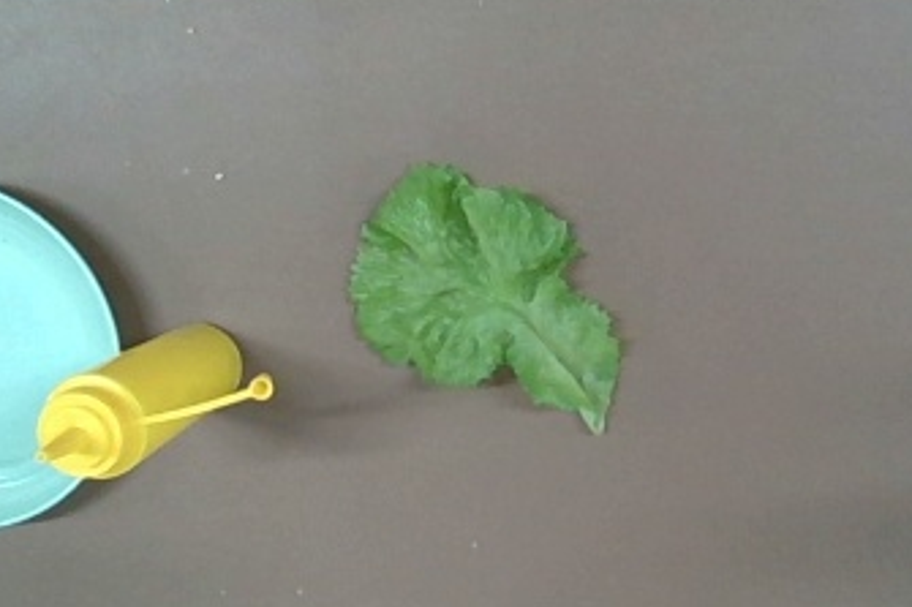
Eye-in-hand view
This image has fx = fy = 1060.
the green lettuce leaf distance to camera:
56.4 cm
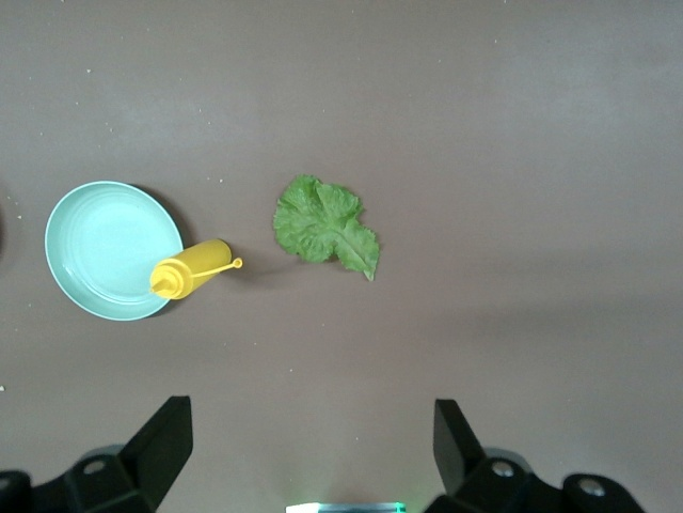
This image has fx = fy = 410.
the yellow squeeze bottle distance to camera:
44.1 cm
